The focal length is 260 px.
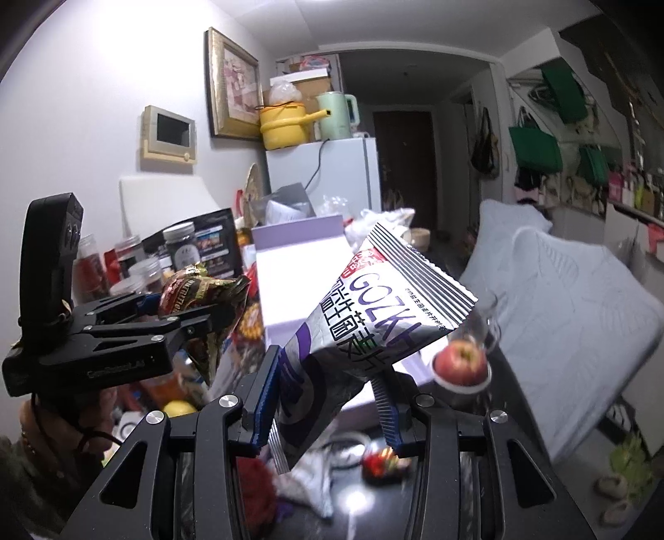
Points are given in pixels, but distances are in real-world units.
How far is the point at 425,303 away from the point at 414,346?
0.045 ft

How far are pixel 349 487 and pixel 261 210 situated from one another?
75.4cm

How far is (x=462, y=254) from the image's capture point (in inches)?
97.36

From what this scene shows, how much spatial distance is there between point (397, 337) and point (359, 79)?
2.944 m

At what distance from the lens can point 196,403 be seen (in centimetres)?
36.1

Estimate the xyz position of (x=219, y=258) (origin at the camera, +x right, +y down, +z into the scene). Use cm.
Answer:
(-23.3, -5.3, 51.9)

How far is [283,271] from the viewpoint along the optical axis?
55.6cm

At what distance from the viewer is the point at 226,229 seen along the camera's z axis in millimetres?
518

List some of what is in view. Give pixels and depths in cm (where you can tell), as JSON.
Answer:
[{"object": "pale grey cushioned seat", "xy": [581, 299]}, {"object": "dark door", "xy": [404, 166], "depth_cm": 344.1}, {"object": "pale green kettle", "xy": [336, 116], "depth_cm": 98.5}, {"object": "yellow pot", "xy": [286, 122], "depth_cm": 95.1}, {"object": "white fridge", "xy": [328, 179], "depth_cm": 108.9}, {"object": "dark marbled counter", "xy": [378, 506]}]

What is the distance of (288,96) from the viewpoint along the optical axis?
34.80 inches

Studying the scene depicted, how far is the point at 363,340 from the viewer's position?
7.7cm

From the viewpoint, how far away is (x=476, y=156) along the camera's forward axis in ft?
5.903

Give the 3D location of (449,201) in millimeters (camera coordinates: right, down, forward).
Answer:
(1776, -1194, 3282)

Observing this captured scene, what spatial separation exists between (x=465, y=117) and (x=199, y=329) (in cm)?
346.7

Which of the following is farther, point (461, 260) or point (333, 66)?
point (461, 260)

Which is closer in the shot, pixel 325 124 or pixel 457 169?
pixel 325 124

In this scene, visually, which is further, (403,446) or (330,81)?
(330,81)

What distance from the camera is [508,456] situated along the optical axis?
4.6cm
